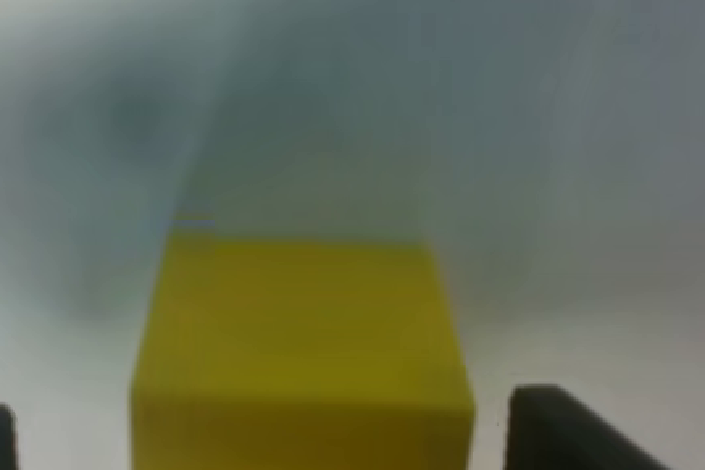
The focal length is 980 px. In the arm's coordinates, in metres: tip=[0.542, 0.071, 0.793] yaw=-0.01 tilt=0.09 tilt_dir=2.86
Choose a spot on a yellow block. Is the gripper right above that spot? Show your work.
Yellow block: at (302, 402)
Spot straight below the gripper: (238, 440)
Error right in the image ≈ 0.008 m
Error up in the image ≈ 0.009 m
Image right, in the arm's axes = (cos(yaw), sin(yaw)) = (cos(-0.01), sin(-0.01)) = (1.000, -0.010)
Image up, in the arm's axes = (-sin(yaw), cos(yaw)) = (0.010, 1.000)
Move = error right × image right + error up × image up = 0.008 × (1.000, -0.010) + 0.009 × (0.010, 1.000) = (0.008, 0.009) m
Target = tip + move = (0.542, 0.071) + (0.008, 0.009) = (0.550, 0.080) m
Distance to move = √(0.008² + 0.009²) = 0.012 m
Lined up (within 0.02 m)? 0.012 < 0.02, so yes
